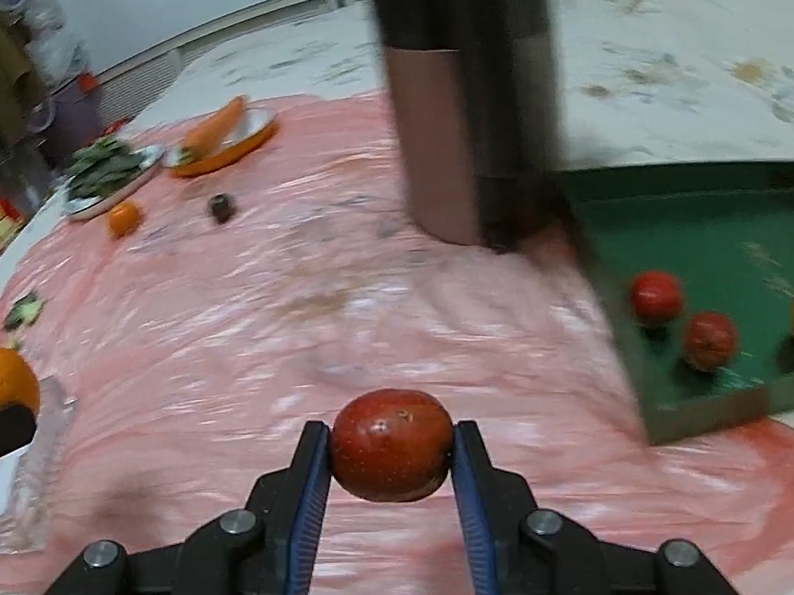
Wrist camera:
Prompt: Identify the one closer to the camera: the small dark fruit at (220, 206) or the tray at (736, 229).
Response: The tray.

Prompt: the red fruit at (392, 438), width
Response: About 2.9 centimeters.

Prompt: Please tell me the depth of the red fruit at (392, 438) as seen from the camera.
Response: About 10.5 centimeters.

